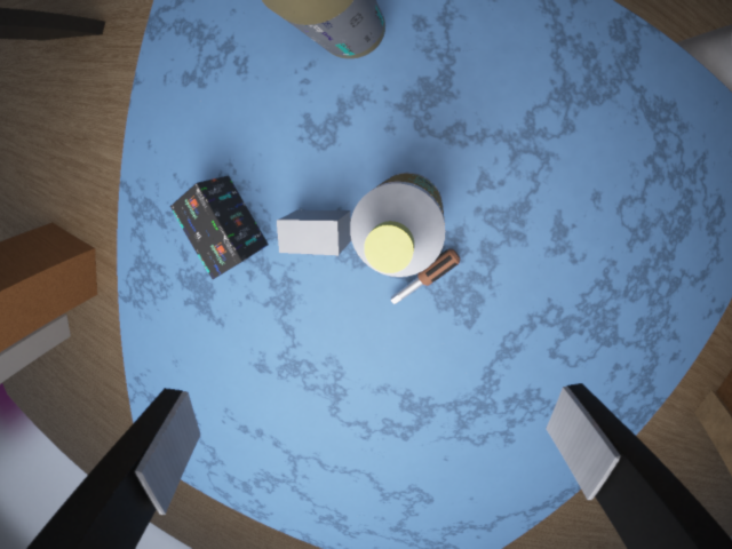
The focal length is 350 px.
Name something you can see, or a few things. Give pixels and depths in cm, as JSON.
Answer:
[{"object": "box", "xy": [219, 224], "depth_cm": 32.6}, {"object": "screwdriver", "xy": [430, 273], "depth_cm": 34.7}, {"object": "block", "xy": [315, 232], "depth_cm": 32.2}, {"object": "bottle", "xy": [394, 237], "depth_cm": 20.6}]

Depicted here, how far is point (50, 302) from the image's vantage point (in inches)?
47.12

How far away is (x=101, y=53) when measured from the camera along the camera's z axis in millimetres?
1034

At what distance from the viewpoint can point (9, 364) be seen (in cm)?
125.2

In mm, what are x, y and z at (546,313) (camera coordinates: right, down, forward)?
(202, 44, 356)

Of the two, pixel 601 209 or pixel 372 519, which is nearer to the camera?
pixel 601 209

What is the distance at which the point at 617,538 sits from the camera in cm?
148.3

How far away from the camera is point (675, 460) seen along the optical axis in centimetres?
119.0

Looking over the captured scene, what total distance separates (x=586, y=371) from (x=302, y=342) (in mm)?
366

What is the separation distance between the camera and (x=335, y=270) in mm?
388

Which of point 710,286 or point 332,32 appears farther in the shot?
point 710,286

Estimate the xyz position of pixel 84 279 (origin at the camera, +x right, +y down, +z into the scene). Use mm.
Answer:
(-1459, 27, 1400)

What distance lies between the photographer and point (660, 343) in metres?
0.334

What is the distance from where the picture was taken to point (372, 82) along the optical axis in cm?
30.8

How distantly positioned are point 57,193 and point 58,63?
744 millimetres

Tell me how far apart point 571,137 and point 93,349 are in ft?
8.321

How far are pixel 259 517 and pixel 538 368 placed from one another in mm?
701

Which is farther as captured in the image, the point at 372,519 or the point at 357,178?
the point at 372,519
